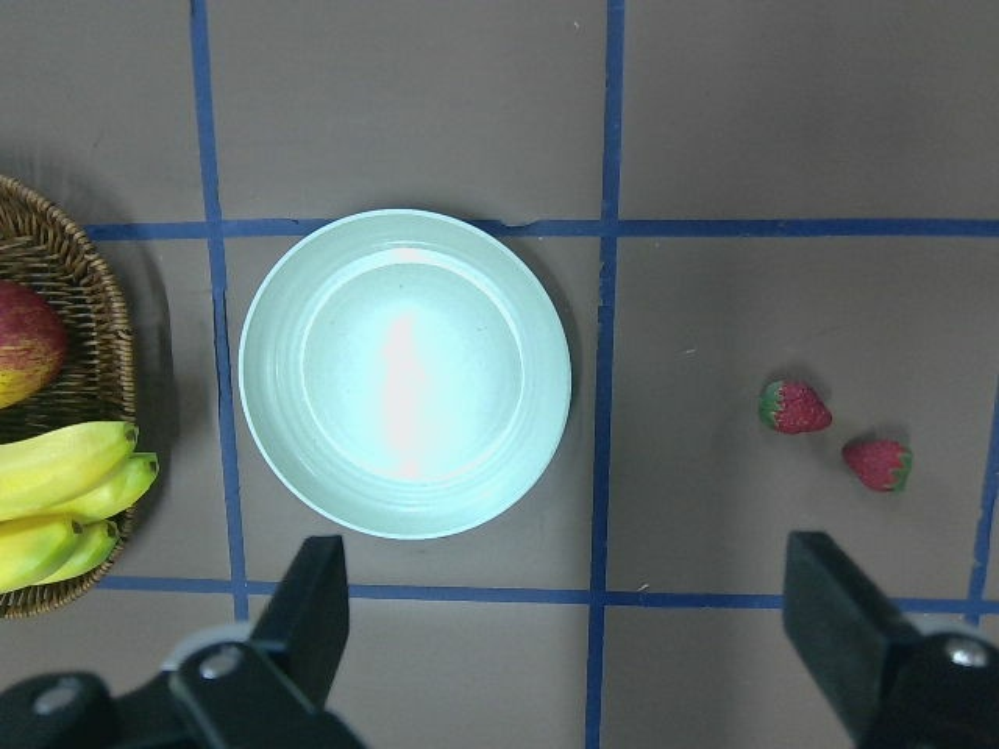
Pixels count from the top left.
Which would take fewer copies to span the length of a table: the plate at (408, 373) or the strawberry at (792, 409)? the plate
Shooting from very close at one fixed distance, which of the strawberry at (792, 409) or the plate at (408, 373) would need fewer photos stitched together to cover all of it? the strawberry
